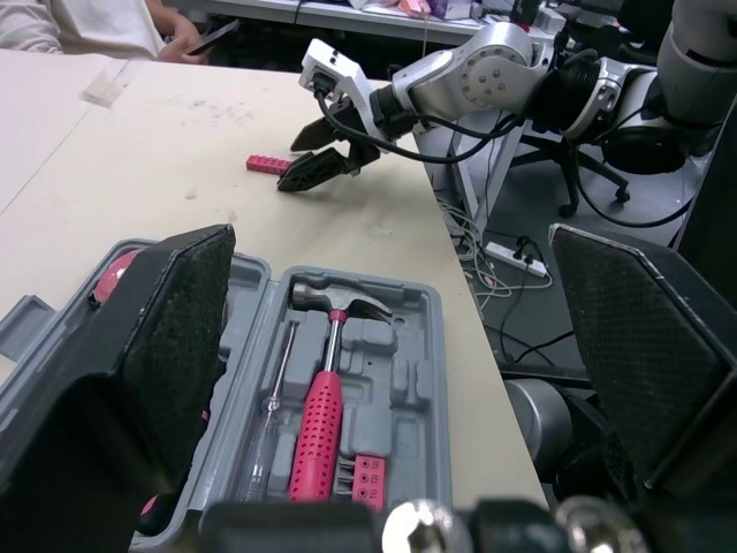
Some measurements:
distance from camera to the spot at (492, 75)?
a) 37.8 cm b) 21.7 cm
a
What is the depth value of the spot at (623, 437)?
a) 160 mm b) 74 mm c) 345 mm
b
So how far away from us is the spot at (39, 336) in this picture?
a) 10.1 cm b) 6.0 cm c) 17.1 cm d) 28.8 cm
d
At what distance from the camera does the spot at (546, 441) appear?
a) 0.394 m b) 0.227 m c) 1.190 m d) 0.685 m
a
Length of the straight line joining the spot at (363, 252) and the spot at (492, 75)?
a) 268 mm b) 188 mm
b
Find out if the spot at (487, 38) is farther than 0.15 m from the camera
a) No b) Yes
b
